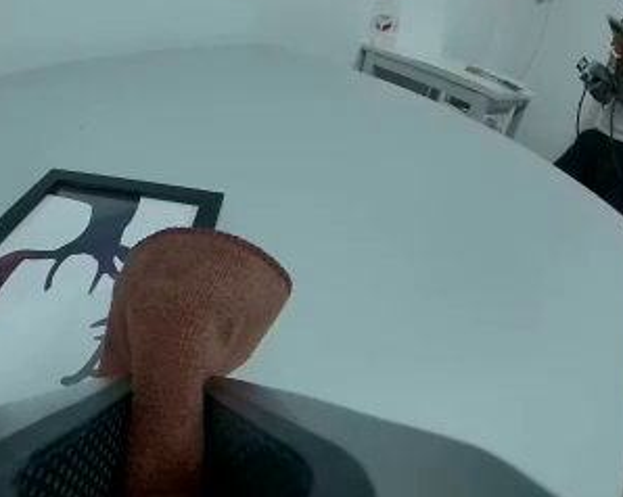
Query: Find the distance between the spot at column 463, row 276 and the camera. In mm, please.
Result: 242
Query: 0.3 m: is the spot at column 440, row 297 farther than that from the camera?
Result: No.
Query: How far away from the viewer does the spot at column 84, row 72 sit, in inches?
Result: 17.5
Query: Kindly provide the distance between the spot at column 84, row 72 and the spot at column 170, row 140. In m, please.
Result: 0.400
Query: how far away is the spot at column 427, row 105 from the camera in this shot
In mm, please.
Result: 601
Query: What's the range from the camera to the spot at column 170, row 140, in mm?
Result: 282
